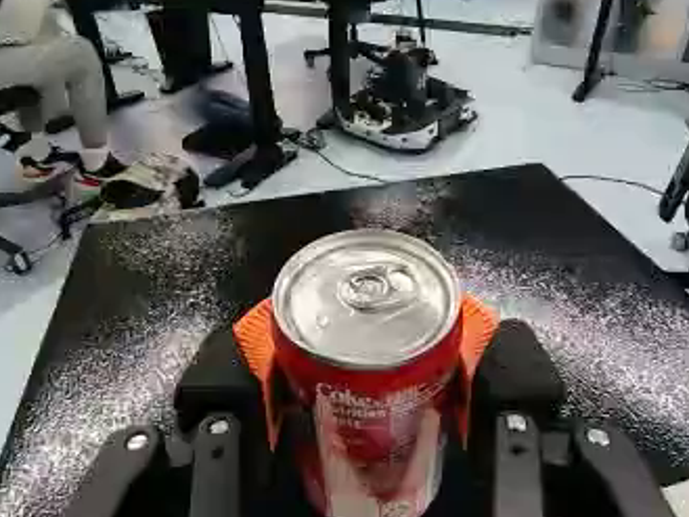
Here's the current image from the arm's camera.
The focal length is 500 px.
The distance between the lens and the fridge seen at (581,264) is 15.7in.
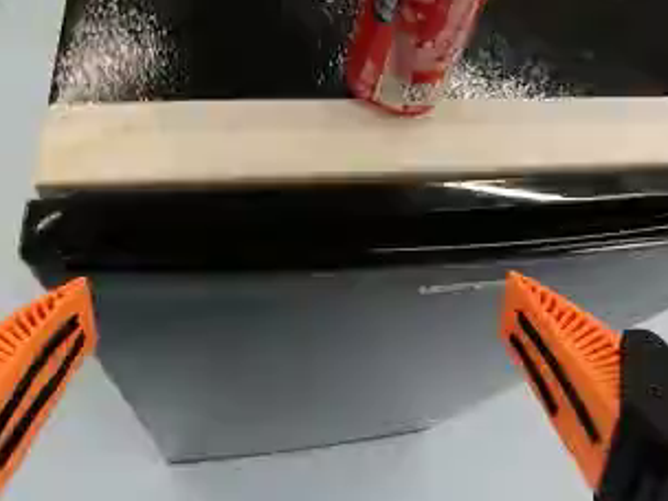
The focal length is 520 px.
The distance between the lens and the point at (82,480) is 34.5in.
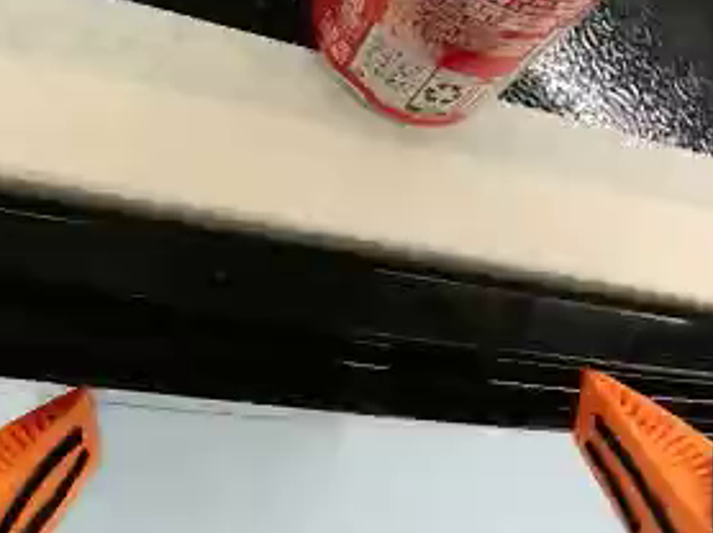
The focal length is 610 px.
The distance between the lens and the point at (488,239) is 6.5in.
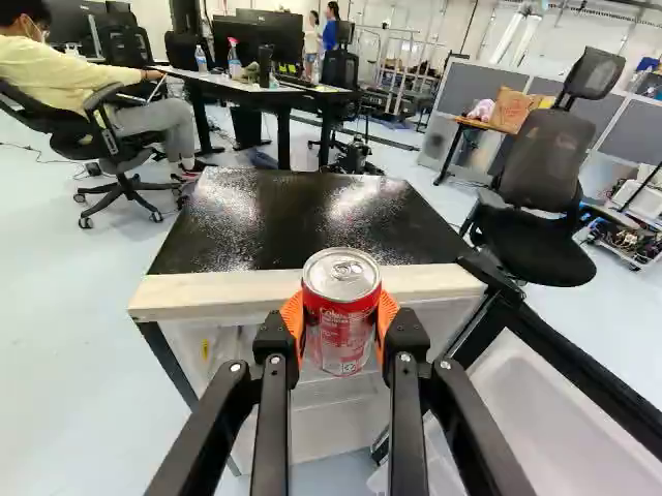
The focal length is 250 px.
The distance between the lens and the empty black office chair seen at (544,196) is 49.8in.
